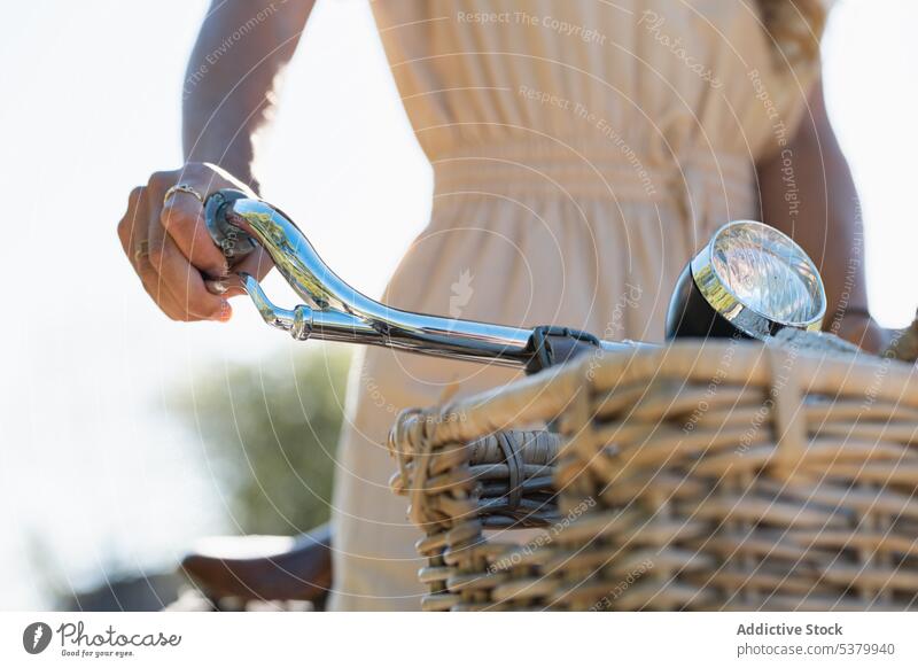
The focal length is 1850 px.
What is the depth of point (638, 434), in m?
0.777
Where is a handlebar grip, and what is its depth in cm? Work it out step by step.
Position in the image: (226, 227)
Opposite edges: (216, 192), (239, 262)
Span in pixels = √((239 - 216)² + (262 - 192)²) = 74 px
Real span ≈ 4.1 cm
Distance = focal length × real span / span in pixels = 1850 × 4.1 / 74 = 102.5 cm
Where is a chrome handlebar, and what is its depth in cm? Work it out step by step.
Position in the image: (345, 300)
Opposite edges: (208, 227), (645, 344)
Span in pixels = √((645 - 208)² + (344 - 227)²) = 452 px
Real span ≈ 23.4 cm
Distance = focal length × real span / span in pixels = 1850 × 23.4 / 452 = 95.8 cm
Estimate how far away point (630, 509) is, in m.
0.784
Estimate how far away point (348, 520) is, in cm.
125.9
